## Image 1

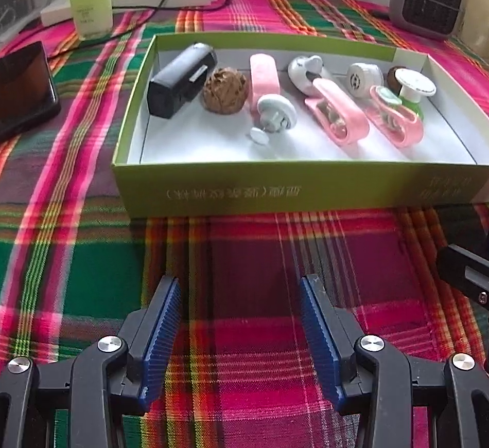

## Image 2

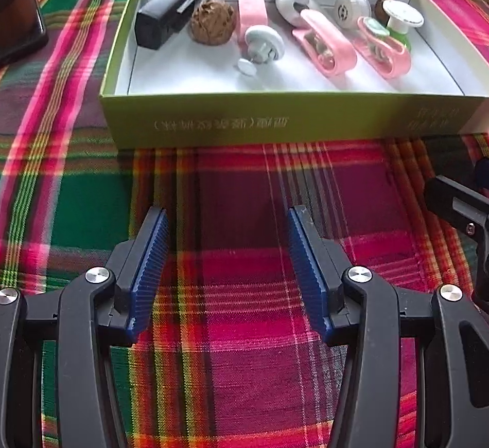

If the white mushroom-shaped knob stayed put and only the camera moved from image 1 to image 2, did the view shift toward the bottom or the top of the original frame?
The bottom.
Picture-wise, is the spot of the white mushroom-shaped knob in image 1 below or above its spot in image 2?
Below.
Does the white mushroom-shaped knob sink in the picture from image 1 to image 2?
No.
